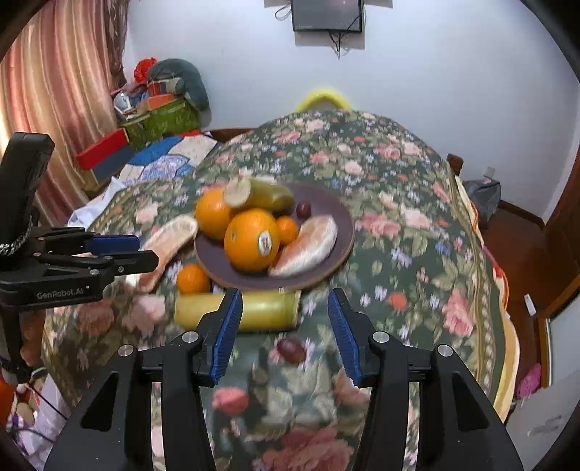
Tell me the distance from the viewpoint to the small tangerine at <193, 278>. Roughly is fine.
approx. 0.21 m

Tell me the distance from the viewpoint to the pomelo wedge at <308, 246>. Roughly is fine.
approx. 0.23 m

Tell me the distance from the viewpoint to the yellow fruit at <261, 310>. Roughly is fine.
approx. 0.17 m

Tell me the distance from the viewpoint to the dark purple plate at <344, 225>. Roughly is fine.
approx. 0.26 m

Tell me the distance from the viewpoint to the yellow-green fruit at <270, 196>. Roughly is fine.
approx. 0.25 m

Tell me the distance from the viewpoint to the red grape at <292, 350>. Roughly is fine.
approx. 0.17 m

